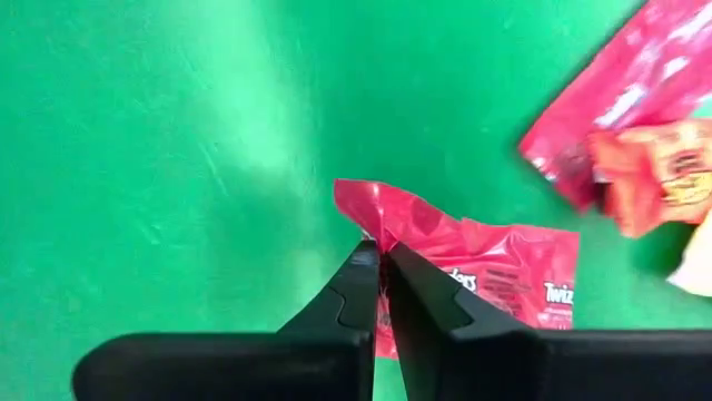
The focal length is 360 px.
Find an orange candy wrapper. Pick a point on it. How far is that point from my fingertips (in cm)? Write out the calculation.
Where the fingertips would meet: pixel (389, 262), depth ≈ 10.9 cm
Orange candy wrapper: pixel (653, 159), depth ≈ 15.6 cm
Ahead = object depth - fingertip depth = 15.6 - 10.9 = 4.7 cm
Right of the fingertips ≈ 12.0 cm
Down from the fingertips ≈ -3.6 cm
Total distance = sqrt(ahead^2 + right^2 + down^2) = sqrt(4.7^2 + 12.0^2 + (-3.6)^2) = 13.4 cm
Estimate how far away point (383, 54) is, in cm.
16.8
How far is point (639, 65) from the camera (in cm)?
16.9
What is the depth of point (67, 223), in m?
0.17
